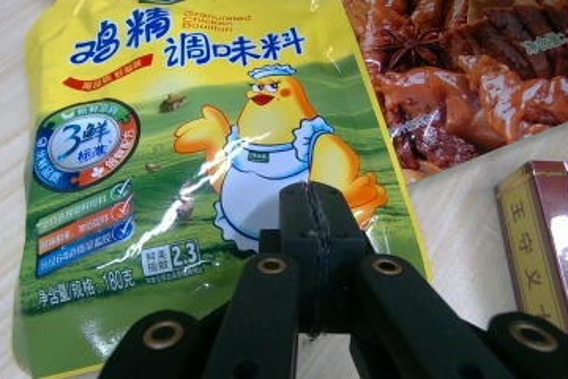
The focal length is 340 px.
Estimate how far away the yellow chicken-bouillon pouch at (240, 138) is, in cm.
12.8
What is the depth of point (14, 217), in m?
0.140
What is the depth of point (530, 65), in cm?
14.8
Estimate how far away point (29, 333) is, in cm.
10.9
